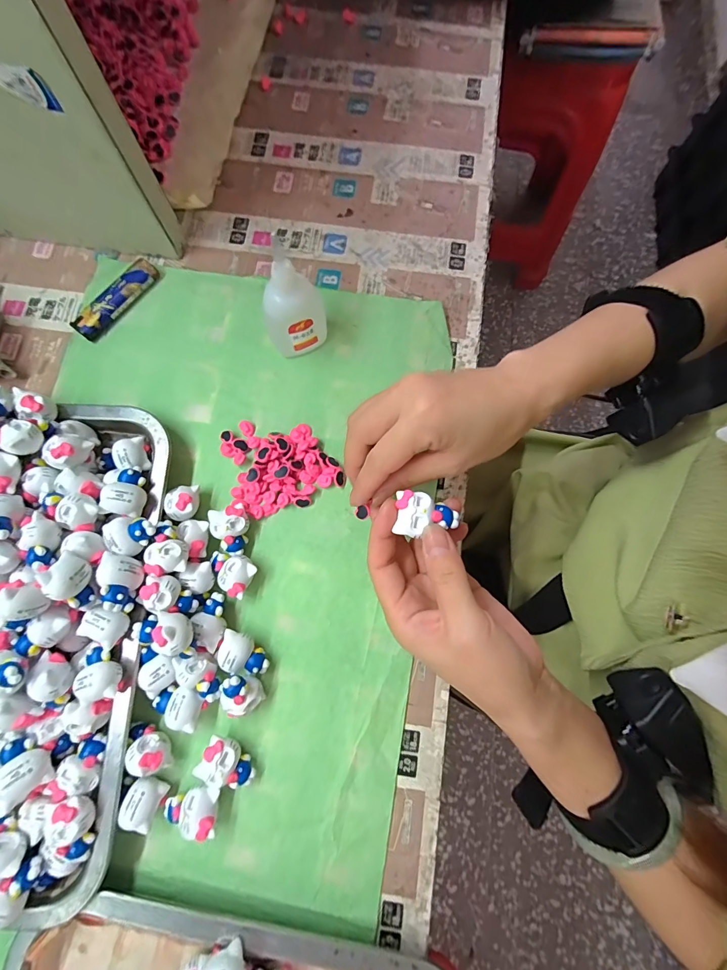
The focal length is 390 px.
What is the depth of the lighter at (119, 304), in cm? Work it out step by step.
Opposite edges: (151, 263), (80, 335)
True size: about 8.1 cm
Size in the image = sqrt((151 - 80)^2 + (335 - 263)^2) = 101 px
Depth = focal length * true size / size in the image = 390 * 8.1 / 101 = 31.3 cm
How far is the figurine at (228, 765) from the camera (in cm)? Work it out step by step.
Opposite edges: (202, 752), (252, 780)
True size: about 3.6 cm
Size in the image = sqrt((252 - 202)^2 + (780 - 752)^2) = 57 px
Depth = focal length * true size / size in the image = 390 * 3.6 / 57 = 24.6 cm
